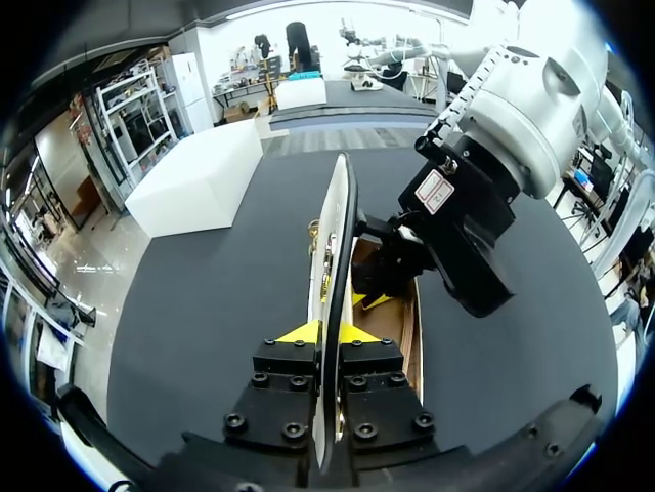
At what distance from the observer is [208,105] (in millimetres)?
3738

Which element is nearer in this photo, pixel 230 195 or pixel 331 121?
pixel 230 195

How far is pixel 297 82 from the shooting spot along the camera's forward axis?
1.18 m

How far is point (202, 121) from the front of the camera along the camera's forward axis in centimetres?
364.2

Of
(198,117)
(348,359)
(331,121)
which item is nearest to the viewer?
(348,359)

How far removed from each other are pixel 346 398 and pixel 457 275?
94 mm

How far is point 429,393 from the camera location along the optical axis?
225 millimetres

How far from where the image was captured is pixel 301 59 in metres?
3.46

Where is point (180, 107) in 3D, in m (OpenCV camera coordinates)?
(-2.921, -2.738, 2.922)

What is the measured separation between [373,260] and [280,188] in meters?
0.43

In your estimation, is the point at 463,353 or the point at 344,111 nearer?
the point at 463,353

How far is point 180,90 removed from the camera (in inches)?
106.89

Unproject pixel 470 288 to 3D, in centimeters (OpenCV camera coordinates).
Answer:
(8.4, 2.6, 10.5)

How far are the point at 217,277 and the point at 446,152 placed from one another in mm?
417

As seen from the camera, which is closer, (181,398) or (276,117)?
(181,398)

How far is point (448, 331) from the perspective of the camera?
281 mm

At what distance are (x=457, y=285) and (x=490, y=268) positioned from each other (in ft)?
0.08

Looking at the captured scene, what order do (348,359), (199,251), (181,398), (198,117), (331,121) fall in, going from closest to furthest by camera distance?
(348,359) < (181,398) < (199,251) < (331,121) < (198,117)

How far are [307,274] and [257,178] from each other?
38.6 cm

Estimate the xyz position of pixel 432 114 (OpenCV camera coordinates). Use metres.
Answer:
(0.628, -0.775, 1.010)

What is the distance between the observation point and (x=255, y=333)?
0.31 meters

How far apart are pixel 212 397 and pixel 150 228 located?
0.48 m

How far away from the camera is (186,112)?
3.03 m
